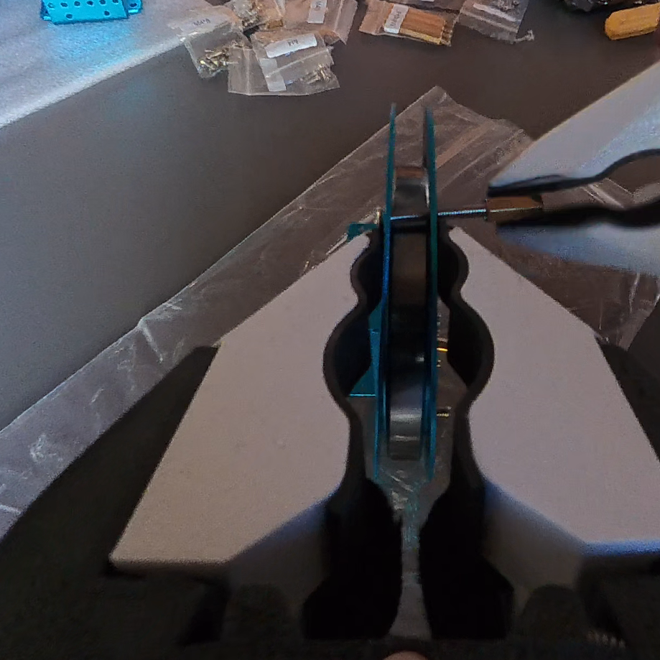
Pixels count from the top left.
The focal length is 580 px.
Please tell me the depth of the spot at pixel x=322, y=637 as seen from the camera. Tell me briefly. 19.9 centimeters.
The spot at pixel x=431, y=278 vs the spot at pixel x=617, y=410, which is nearer the lens? Tell me briefly. The spot at pixel x=617, y=410, it seems.
How much more distant than the spot at pixel x=138, y=526 is the spot at pixel x=613, y=54? Tell me briefly. 27.1 centimeters more distance.
What is the distance between the spot at pixel x=617, y=410 and the spot at pixel x=431, y=278, measured point to point? Tell me briefly. Around 6.1 centimeters.
Estimate how far from the lens the spot at pixel x=176, y=294 is. Tell me briefly. It's about 27.0 centimeters away.
